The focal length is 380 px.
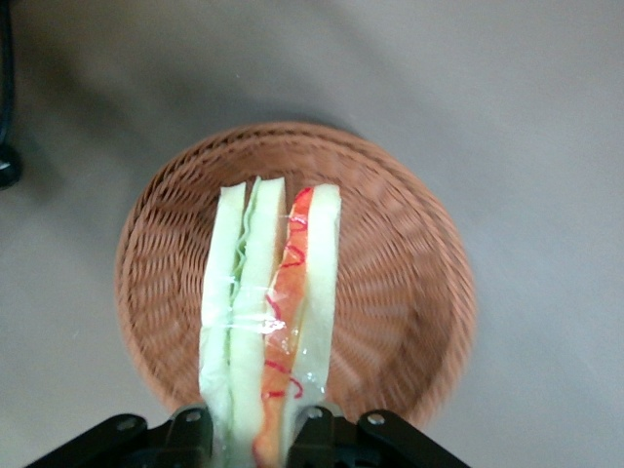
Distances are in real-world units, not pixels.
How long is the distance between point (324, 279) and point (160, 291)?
9.99 inches

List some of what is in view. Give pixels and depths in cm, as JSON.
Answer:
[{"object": "sandwich", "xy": [274, 312], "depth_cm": 12.6}, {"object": "round orange-brown woven basket", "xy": [390, 264], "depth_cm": 32.0}]

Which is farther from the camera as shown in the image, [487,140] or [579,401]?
[579,401]

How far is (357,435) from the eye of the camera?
110 millimetres

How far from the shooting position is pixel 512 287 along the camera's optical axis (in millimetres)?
322

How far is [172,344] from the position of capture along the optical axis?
351 millimetres

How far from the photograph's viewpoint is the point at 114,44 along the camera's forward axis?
32.8 cm

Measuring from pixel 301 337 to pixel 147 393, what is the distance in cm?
35.2

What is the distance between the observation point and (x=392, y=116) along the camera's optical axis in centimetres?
30.7

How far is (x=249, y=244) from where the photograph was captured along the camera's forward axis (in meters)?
0.14

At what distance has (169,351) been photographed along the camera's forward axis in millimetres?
348

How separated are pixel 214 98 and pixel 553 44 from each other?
0.27 metres

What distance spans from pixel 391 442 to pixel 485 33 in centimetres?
30.1

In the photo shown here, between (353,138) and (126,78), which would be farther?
(126,78)

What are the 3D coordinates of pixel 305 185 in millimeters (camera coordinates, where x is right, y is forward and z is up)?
(-8, 316, 44)

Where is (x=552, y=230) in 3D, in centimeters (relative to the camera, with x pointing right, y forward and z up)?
(19.5, 30.8, 0.7)

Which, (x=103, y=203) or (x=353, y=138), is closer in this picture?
(x=353, y=138)

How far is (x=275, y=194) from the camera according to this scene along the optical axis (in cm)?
15.8
